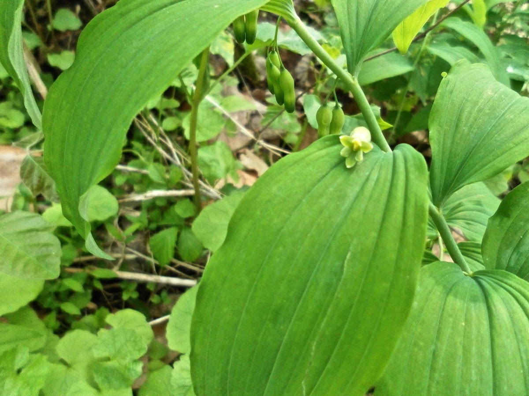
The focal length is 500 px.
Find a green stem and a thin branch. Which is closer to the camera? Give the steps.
Green stem: at (194, 126), depth ≈ 35.5 cm
Thin branch: at (157, 195), depth ≈ 41.2 cm
Comparison: 35.5 < 41.2
Answer: green stem
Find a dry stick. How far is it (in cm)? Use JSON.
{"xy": [144, 277], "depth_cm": 38.4}
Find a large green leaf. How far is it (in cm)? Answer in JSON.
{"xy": [481, 45], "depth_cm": 39.2}
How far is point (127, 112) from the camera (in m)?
0.192
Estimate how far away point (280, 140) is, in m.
0.538
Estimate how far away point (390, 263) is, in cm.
19.7
